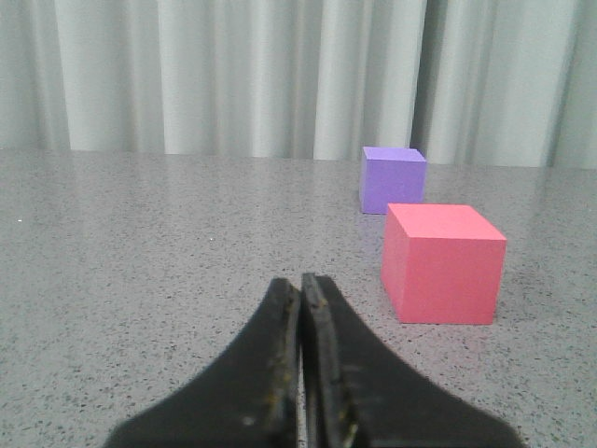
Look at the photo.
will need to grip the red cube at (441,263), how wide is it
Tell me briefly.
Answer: About 8.0 centimetres.
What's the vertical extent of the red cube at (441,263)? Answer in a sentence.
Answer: I'd say 6.0 centimetres.
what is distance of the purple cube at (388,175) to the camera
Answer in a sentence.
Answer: It's roughly 46.6 centimetres from the lens.
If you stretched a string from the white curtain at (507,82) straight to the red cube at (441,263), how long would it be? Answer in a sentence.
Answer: I get 51.7 centimetres.
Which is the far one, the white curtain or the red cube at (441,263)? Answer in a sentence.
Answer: It would be the white curtain.
